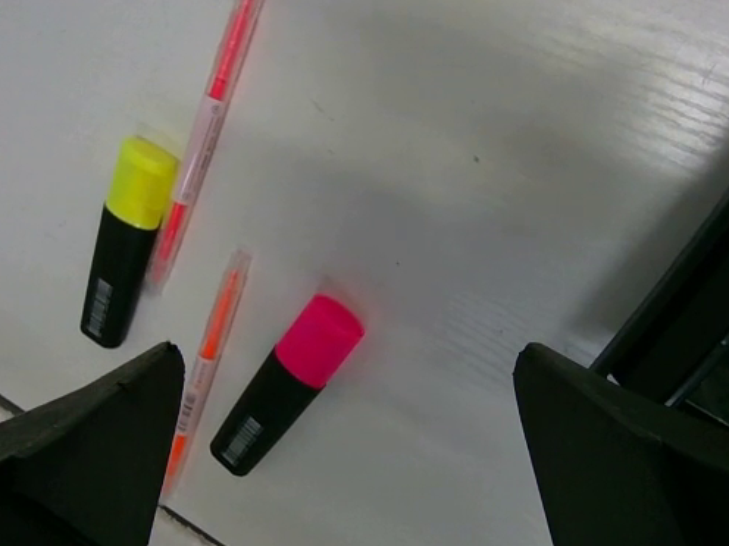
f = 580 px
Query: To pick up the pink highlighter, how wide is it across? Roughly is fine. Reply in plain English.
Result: The real-world width of the pink highlighter is close to 3 centimetres.
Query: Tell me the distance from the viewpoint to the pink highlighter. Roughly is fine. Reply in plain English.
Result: From the viewpoint of this photo, the pink highlighter is 23 centimetres away.
